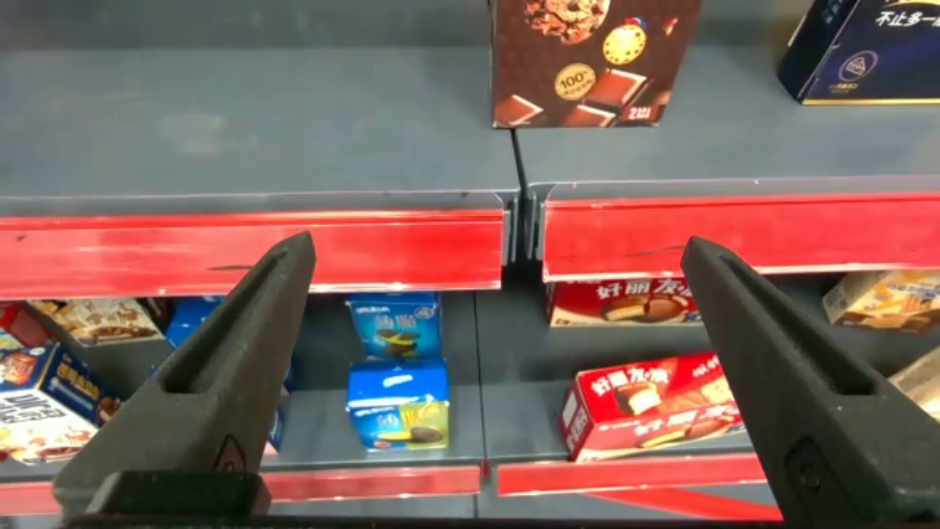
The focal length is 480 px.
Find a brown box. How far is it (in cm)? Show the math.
Location: (589, 53)
Edges: (494, 63), (679, 63)
Span in the image = 679 − 494 = 185 px
Physical span ≈ 8.9 cm
Depth = focal length × physical span ÷ span in the image = 480 × 8.9 ÷ 185 = 23.1 cm
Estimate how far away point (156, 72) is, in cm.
28.8
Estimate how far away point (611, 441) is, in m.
0.496
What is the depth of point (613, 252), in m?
0.235
